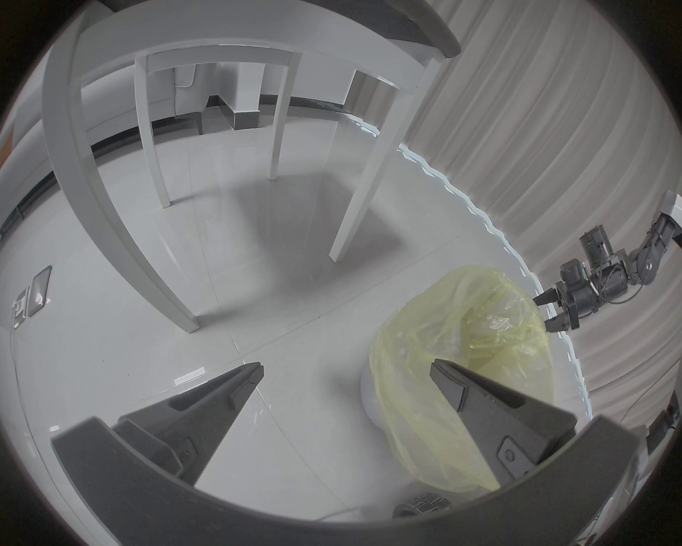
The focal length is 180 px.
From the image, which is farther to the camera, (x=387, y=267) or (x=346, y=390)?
(x=387, y=267)

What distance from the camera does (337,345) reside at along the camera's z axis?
334mm

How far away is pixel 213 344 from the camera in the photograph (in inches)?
10.37

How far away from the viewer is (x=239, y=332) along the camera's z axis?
290 mm

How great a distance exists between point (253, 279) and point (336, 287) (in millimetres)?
177

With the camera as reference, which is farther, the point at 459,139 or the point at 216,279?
the point at 459,139

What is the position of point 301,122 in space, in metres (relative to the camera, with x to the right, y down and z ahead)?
(-0.279, -1.040, 1.020)

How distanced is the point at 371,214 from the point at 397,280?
0.850 ft

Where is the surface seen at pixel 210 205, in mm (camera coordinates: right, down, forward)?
(-358, -188, 417)

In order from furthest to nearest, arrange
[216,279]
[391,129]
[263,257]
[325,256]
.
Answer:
[325,256]
[263,257]
[216,279]
[391,129]

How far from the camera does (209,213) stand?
0.402 metres

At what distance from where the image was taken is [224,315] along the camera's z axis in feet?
0.970

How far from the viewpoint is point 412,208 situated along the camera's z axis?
73.0cm

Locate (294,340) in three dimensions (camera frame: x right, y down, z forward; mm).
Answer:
(-85, 118, 314)

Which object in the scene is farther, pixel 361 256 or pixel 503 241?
pixel 503 241

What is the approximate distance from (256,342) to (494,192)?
4.859ft

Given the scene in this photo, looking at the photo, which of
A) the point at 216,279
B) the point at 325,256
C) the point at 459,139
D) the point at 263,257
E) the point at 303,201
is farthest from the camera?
the point at 459,139

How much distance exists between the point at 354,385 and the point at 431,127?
165.0 centimetres

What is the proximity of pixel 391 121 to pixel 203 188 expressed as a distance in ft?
1.785

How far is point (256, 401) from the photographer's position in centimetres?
24.0

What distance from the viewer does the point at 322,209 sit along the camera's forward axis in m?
0.535

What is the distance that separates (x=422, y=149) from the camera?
1.212m

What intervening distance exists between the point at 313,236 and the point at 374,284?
195 millimetres
